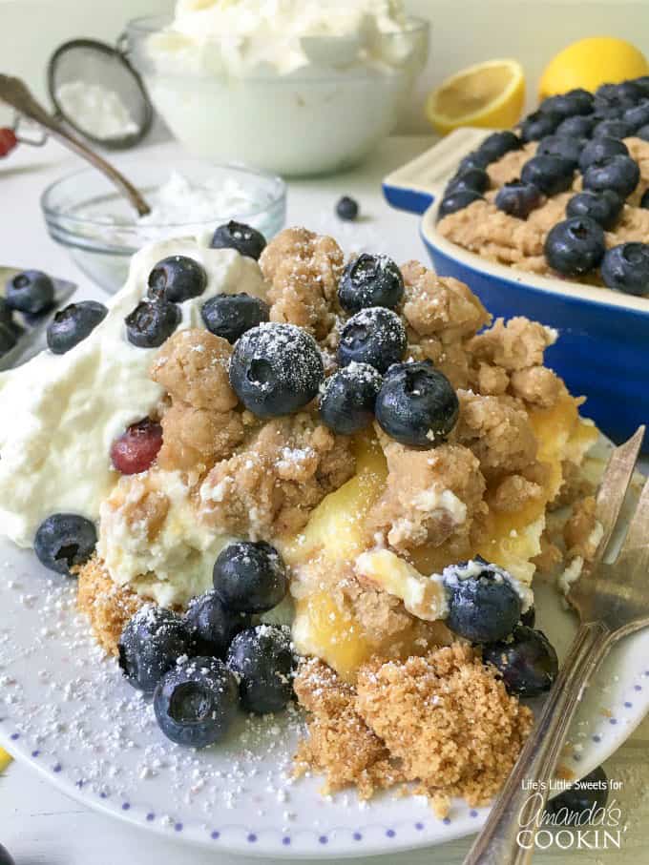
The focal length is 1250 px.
Okay, how far behind the small glass bowl at (121,229) does the lemon half at (479,97) sit? -> approx. 21.2cm
Now determine: the point at (551,192) or the point at (481,375), which is farther from the camera? -> the point at (551,192)
is the point at (348,133) further away than 100cm from cam
Yes or no? -> no
The point at (115,326) is less than 64cm from camera, true? Yes or no? -> yes
I'm wondering how far the point at (481,375) is from the lemon half at (479,97). -> approx. 40.2cm
Estimate how far the small glass bowl at (121,229) lies from the point at (115,326) in the physical scene. -> approx. 14.8cm
What is the distance between the point at (348,133) and the point at (551,192), measured point to point? -> approx. 22.9cm
